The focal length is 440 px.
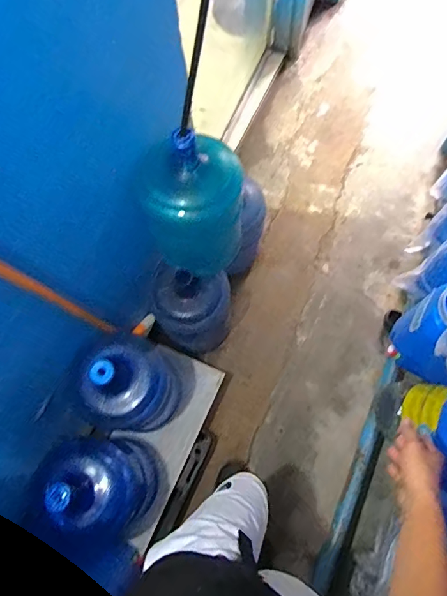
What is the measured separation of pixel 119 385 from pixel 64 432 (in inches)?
7.26

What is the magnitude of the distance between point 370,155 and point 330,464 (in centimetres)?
124.0

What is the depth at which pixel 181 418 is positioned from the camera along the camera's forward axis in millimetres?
1405

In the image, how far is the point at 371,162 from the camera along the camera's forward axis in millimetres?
1844

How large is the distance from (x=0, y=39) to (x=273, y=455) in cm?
132.0

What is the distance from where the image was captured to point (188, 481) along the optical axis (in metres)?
1.394

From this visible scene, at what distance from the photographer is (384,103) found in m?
1.938

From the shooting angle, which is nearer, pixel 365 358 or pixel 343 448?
pixel 343 448

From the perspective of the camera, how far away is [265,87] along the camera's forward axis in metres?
1.932

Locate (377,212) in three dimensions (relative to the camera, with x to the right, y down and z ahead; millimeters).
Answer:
(621, -343, 1776)

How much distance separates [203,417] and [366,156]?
4.133ft

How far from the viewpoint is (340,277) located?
1698 mm

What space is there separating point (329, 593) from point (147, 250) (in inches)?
40.50

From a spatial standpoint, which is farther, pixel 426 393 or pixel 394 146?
pixel 394 146

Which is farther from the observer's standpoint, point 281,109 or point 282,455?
point 281,109

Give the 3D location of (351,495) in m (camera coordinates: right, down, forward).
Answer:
(0.370, 0.571, 1.275)

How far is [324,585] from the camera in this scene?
1191mm

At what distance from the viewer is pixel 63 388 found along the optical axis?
1.149 meters

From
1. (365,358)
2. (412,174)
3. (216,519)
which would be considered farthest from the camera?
(412,174)

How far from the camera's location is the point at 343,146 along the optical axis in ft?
6.138

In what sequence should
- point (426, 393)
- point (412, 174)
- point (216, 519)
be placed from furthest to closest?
1. point (412, 174)
2. point (426, 393)
3. point (216, 519)

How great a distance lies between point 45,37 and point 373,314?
4.504 feet

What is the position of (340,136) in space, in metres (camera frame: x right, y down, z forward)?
(0.498, -0.692, 1.885)
